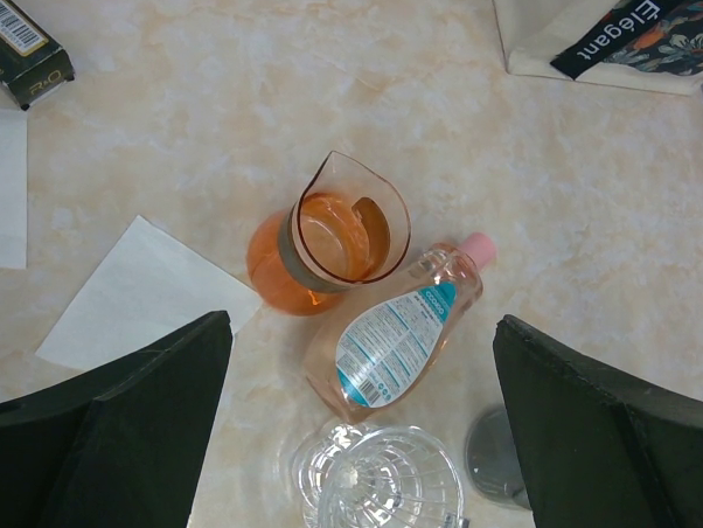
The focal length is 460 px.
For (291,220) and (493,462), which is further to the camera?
(493,462)

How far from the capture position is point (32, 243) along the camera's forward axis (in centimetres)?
31.8

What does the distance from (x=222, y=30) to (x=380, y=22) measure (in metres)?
0.162

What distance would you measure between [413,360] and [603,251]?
308 millimetres

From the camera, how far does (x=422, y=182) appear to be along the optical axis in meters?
0.447

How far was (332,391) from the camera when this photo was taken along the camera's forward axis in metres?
0.332

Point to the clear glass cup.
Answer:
[380, 490]

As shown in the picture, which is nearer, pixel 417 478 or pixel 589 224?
pixel 417 478

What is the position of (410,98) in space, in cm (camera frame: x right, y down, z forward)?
(6.0, -16.7, 46.0)

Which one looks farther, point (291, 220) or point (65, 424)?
point (291, 220)

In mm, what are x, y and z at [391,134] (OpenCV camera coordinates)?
(39, -125, 444)

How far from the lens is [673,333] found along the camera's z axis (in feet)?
1.771

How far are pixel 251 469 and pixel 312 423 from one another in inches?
2.22

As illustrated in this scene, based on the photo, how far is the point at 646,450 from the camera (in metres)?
0.067

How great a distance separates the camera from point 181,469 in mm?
111

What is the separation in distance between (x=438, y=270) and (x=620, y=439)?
30.8 cm

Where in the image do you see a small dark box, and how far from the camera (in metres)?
(21, 46), 0.300 metres

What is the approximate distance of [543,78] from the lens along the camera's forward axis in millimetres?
537

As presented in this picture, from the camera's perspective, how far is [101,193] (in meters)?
0.340
